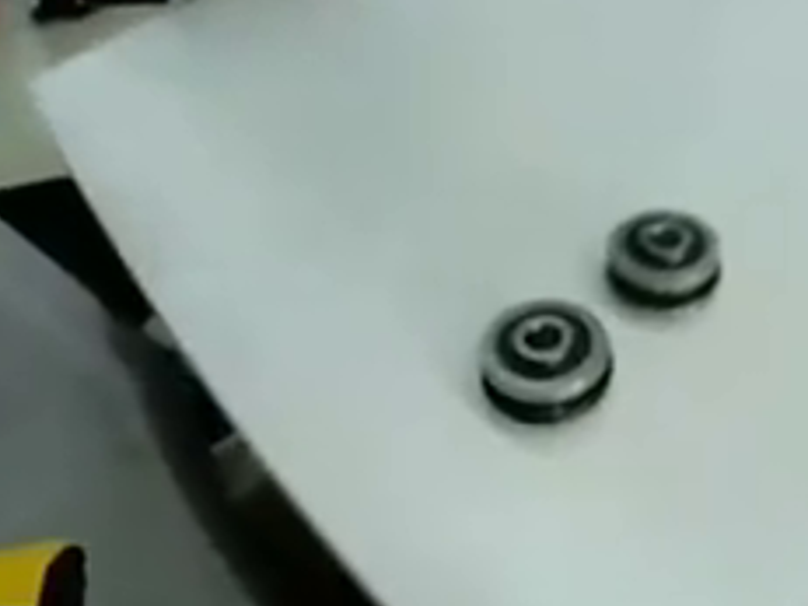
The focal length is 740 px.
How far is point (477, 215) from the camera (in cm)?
32.7
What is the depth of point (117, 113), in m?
0.480
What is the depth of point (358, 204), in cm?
34.7
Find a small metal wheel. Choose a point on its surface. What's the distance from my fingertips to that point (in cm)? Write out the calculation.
Where the fingertips would meet: at (485, 537), depth: about 12.5 cm
Small metal wheel: at (543, 355), depth: about 22.9 cm
Ahead = object depth - fingertip depth = 22.9 - 12.5 = 10.4 cm
Right of the fingertips: about 2.1 cm
Down from the fingertips: about -1.3 cm
Straight-line distance = sqrt(ahead^2 + right^2 + down^2) = sqrt(10.4^2 + 2.1^2 + (-1.3)^2) = 10.7 cm
